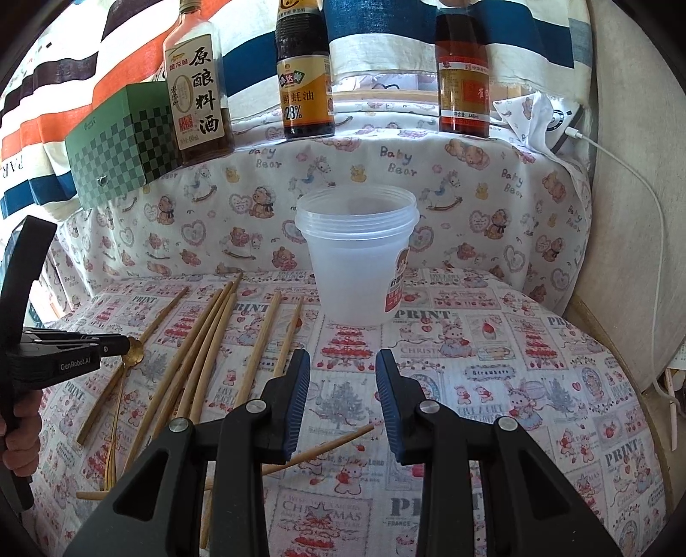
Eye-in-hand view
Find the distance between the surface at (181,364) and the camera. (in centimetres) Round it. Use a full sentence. In this image, the depth of the surface at (181,364) is roughly 20 cm.
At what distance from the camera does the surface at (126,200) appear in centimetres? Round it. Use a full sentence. The distance from the camera to the surface at (126,200) is 25 cm.
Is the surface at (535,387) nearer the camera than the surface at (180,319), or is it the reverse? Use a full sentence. Between the surface at (535,387) and the surface at (180,319), the one closer to the camera is the surface at (535,387).
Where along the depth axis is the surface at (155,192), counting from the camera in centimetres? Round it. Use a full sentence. The image puts the surface at (155,192) at a depth of 25 cm.
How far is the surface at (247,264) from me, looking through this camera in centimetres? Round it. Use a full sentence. The surface at (247,264) lies at roughly 31 cm from the camera.
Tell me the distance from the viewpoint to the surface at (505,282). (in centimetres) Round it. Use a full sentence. In this image, the depth of the surface at (505,282) is roughly 28 cm.
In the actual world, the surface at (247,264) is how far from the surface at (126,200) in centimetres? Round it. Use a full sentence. A string stretched from the surface at (247,264) to the surface at (126,200) would measure 21 cm.
